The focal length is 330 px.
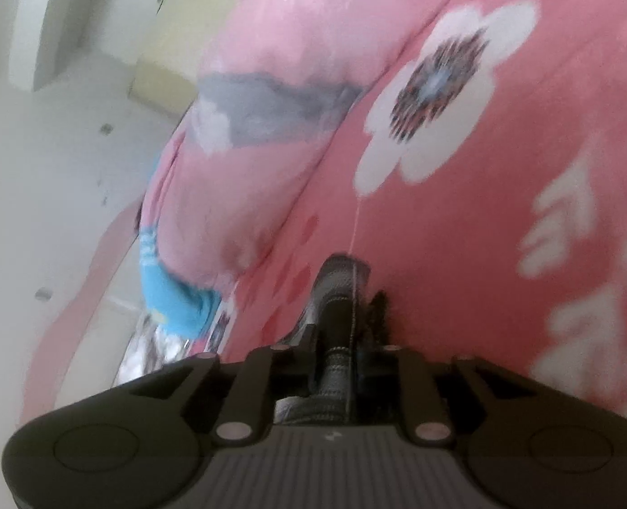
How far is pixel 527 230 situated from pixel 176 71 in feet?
7.857

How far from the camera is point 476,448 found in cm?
4.8

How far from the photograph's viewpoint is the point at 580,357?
2.67 inches

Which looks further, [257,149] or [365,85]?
[257,149]

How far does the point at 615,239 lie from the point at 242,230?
52.0cm

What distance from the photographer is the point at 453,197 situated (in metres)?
0.170

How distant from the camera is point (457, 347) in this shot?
0.118 metres

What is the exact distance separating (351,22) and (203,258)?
1.515ft

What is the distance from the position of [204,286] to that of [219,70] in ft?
1.489

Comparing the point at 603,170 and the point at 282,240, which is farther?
the point at 282,240

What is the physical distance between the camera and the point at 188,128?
561 millimetres

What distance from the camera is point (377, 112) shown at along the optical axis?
0.372 m

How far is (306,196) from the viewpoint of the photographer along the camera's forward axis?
48.6 centimetres

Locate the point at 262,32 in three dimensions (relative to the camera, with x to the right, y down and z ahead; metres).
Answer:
(-0.068, -0.281, 0.359)

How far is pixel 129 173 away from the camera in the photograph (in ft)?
5.689

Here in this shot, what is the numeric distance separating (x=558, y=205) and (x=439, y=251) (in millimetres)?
69

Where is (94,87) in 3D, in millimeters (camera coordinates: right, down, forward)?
(-1691, -1254, 1942)

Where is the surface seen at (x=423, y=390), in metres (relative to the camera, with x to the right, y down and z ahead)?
(0.024, 0.030, 0.068)

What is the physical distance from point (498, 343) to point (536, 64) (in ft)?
0.527

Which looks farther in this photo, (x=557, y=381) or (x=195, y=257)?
(x=195, y=257)

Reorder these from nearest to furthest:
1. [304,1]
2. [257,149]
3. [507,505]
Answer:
[507,505] → [304,1] → [257,149]

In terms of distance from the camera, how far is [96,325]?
1138 millimetres

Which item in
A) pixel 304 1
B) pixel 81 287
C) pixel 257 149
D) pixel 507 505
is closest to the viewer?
pixel 507 505
